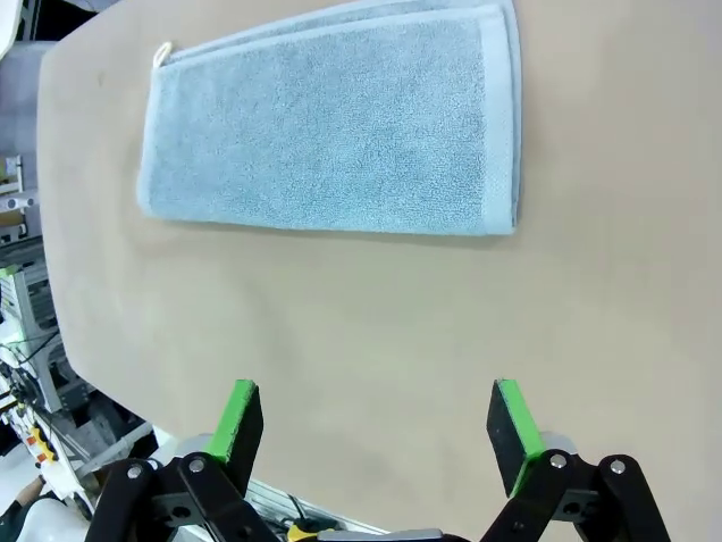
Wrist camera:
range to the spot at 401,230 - 29.4 cm
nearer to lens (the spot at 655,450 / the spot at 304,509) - the spot at 655,450
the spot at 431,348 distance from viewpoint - 31.0 cm
